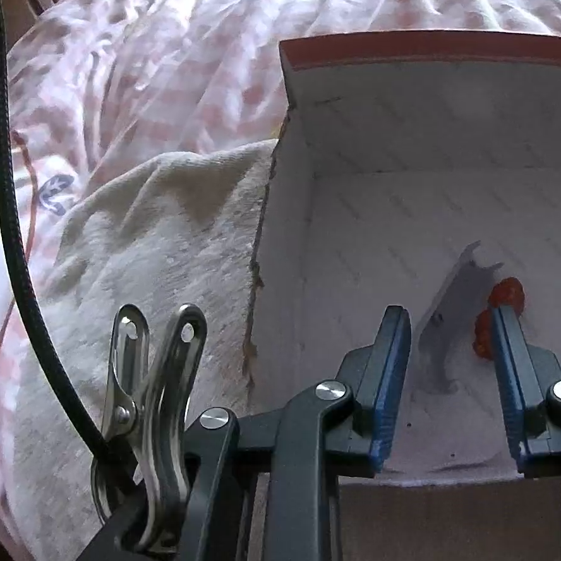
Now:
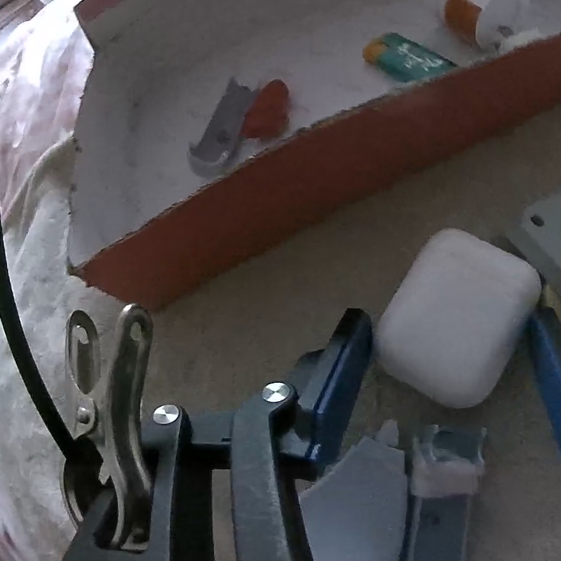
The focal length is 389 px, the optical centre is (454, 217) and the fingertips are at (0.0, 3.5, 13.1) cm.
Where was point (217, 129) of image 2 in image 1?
[437, 312]
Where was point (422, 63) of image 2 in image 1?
out of view
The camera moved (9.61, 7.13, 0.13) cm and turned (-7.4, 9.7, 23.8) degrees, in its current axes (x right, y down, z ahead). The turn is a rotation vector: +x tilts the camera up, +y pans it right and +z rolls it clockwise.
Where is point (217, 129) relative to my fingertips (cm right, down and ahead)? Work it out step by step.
In image 1: (437, 312)
Lens distortion: too large to triangulate
Depth by eye ~ 15.8 cm
Right of the camera ~ -11.4 cm
Down from the camera ~ -4.2 cm
From the fingertips = (right, down, depth) - fingertips = (-11.4, -4.2, 15.8) - (0.0, 3.5, 13.1) = (-11.4, -7.7, 2.7) cm
If I closed now, would that point be between the fingertips? no
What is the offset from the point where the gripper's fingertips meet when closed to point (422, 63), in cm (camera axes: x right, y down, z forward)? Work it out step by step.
In image 1: out of view, so can't triangulate
Depth by eye ~ 18.2 cm
Right of the camera ~ -1.5 cm
Down from the camera ~ -7.6 cm
From the fingertips = (right, down, depth) - fingertips = (-1.5, -7.6, 18.2) - (0.0, 3.5, 13.1) = (-1.5, -11.1, 5.1) cm
If I closed now, would that point be between the fingertips? no
